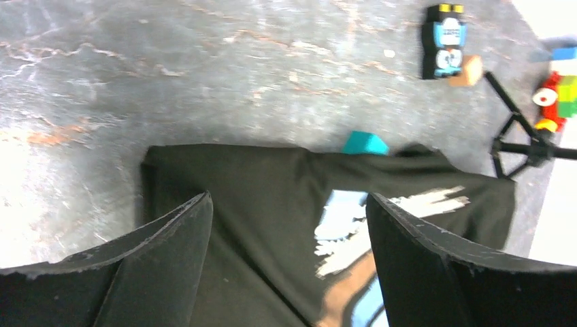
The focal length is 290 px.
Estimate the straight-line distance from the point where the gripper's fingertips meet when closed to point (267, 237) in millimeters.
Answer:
71

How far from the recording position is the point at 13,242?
141 millimetres

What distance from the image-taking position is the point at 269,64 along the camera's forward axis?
0.665ft

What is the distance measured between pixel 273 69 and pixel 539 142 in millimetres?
369

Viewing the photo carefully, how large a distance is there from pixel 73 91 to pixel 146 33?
4.7 cm

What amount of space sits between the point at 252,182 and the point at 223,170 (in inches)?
0.85

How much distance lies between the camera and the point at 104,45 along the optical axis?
14.8 cm

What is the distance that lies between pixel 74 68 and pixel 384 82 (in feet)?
0.77

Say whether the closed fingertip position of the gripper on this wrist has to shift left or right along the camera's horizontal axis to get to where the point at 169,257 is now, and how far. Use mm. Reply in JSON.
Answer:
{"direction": "left", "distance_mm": 38}

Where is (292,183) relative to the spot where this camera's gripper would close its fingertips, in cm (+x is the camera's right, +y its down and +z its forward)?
(0.1, -0.5, 6.0)

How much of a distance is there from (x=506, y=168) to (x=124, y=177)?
0.55 m

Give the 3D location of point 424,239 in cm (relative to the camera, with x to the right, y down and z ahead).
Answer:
(4.0, 2.3, 8.9)

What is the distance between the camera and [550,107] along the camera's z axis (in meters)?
0.51

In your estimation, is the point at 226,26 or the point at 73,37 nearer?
the point at 73,37

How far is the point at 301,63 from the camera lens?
0.713 feet

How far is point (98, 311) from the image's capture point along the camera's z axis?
6.1cm

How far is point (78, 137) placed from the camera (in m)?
0.15

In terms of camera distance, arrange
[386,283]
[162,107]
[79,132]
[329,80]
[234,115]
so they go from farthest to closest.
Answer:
[329,80]
[234,115]
[162,107]
[79,132]
[386,283]

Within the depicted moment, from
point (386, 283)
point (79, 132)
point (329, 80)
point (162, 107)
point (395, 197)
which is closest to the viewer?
point (386, 283)

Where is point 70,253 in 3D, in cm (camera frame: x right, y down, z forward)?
(-11.9, 4.8, 15.5)

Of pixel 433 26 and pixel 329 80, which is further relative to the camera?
pixel 433 26

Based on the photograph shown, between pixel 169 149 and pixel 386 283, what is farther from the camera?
pixel 169 149

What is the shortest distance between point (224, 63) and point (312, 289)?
0.19 metres

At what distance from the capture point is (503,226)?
38.0cm

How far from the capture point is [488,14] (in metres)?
0.36

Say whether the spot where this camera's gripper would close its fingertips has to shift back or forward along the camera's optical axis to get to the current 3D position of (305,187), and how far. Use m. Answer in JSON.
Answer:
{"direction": "forward", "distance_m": 0.066}

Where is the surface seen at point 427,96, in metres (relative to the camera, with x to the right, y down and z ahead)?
(0.146, -0.074, 0.319)
